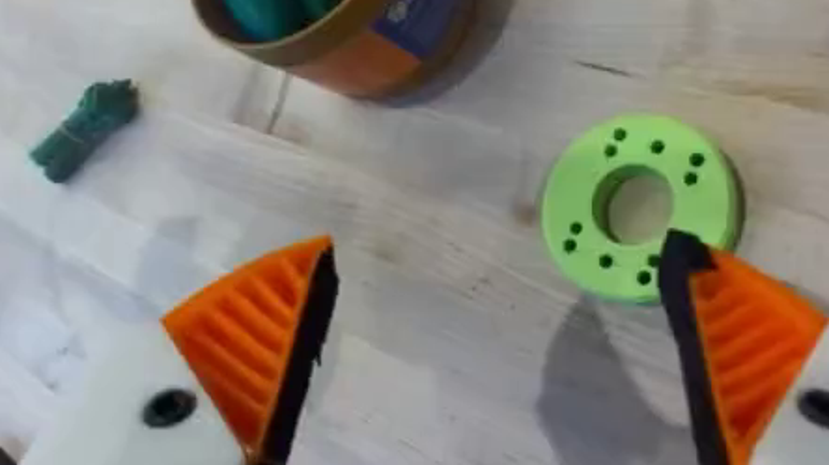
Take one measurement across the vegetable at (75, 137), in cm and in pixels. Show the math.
Physical size ≈ 9.8 cm
Edge pixels: (44, 169), (131, 82)
Size in pixels = √((131 - 44)² + (169 - 82)²) = 123 px
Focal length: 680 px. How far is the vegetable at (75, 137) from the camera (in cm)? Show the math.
Depth = focal length × physical size / size in pixels = 680 × 9.8 / 123 = 54.2 cm
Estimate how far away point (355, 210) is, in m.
0.406
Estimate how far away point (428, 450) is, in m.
0.352
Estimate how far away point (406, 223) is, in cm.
38.8
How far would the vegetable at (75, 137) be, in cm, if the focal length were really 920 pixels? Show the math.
Depth = focal length × physical size / size in pixels = 920 × 9.8 / 123 = 73.3 cm
